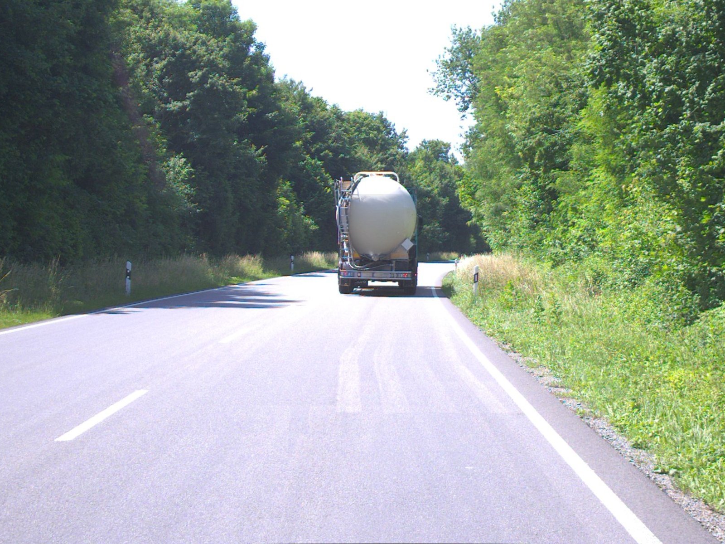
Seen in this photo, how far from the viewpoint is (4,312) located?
29097 millimetres

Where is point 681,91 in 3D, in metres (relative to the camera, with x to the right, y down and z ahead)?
(6.50, -3.65, 31.50)

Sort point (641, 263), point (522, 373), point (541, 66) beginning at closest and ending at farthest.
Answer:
point (522, 373) → point (641, 263) → point (541, 66)

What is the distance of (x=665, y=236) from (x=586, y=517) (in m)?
26.1

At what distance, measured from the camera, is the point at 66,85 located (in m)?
44.9

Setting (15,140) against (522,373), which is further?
(15,140)

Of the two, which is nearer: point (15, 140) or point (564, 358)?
point (564, 358)

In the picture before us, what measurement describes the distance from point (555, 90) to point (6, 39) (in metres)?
27.7

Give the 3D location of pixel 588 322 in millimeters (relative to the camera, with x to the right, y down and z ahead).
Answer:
(3817, 848, 26169)

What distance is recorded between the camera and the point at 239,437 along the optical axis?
12.3 metres

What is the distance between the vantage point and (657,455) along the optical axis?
12.0m

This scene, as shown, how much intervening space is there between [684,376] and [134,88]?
36210 millimetres

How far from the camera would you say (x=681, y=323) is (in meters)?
26.9

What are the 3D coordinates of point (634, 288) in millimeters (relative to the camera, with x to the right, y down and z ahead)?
(5887, 344, 33590)

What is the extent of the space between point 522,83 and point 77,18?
34532mm

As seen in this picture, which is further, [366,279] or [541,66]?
[541,66]

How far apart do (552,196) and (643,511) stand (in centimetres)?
5569

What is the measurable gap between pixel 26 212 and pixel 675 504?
39.2 metres

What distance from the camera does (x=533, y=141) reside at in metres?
61.5

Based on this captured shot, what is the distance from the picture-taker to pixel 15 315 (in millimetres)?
29392

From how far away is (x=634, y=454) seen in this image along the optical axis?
12.0 m

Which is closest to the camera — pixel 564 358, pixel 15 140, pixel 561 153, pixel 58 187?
pixel 564 358

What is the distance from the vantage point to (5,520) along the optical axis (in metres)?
8.60
